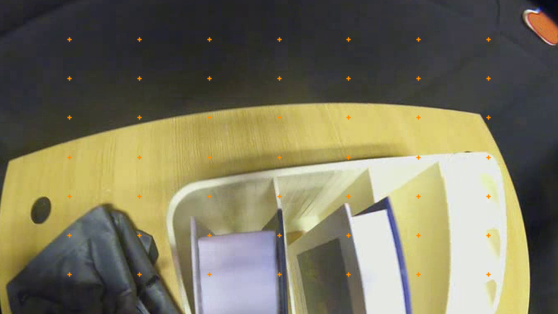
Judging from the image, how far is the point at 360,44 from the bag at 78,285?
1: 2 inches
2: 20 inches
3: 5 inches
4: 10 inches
2
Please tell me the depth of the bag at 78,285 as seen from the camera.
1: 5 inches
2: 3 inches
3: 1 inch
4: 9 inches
4
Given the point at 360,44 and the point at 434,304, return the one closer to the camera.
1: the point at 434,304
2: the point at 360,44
1
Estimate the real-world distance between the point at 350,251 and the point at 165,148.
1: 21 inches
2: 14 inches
2
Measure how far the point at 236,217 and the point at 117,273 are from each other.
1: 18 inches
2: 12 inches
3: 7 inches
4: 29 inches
3
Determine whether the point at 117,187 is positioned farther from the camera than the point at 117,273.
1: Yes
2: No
1
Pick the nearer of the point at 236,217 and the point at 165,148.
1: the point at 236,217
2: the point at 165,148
1
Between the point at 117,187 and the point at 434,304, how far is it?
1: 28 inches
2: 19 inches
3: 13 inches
2
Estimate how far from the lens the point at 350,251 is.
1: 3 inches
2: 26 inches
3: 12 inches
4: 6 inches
4
